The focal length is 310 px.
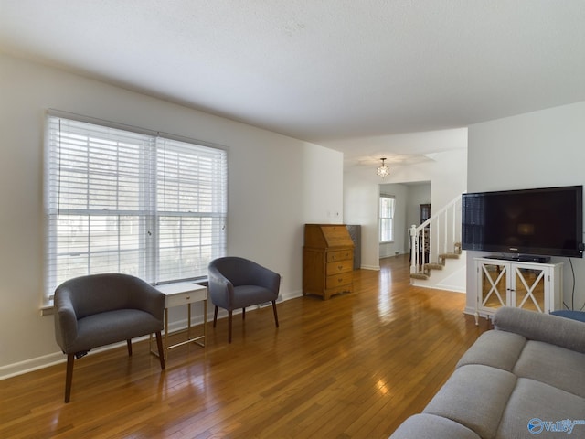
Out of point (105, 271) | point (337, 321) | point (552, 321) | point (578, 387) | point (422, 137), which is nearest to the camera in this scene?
point (578, 387)

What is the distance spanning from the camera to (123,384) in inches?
93.8

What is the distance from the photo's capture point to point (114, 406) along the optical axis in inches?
82.7

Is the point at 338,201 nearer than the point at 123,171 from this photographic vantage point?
No

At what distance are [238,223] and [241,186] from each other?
51cm

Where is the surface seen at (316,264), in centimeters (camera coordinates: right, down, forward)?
(39, 72, 497)

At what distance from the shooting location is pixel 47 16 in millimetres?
1995

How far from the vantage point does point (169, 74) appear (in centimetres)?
279

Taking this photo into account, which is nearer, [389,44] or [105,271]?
[389,44]

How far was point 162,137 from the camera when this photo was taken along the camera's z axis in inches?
134

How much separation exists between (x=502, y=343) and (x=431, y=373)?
0.85m

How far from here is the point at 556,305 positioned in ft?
10.9

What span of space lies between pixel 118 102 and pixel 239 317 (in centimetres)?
281

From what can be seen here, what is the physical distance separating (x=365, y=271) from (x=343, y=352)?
478 cm

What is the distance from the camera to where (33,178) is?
2.61m

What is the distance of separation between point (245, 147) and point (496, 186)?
3.32 metres

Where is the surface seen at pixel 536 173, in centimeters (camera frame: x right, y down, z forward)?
(287, -54, 365)

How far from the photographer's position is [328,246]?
4863 mm

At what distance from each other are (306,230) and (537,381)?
3872 mm

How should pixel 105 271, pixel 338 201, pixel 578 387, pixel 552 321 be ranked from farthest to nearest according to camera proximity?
pixel 338 201 → pixel 105 271 → pixel 552 321 → pixel 578 387

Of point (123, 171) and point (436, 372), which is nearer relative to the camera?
point (436, 372)

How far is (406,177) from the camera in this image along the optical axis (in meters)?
7.45

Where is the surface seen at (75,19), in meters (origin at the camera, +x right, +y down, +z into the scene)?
(-1.41, -1.30, 2.02)
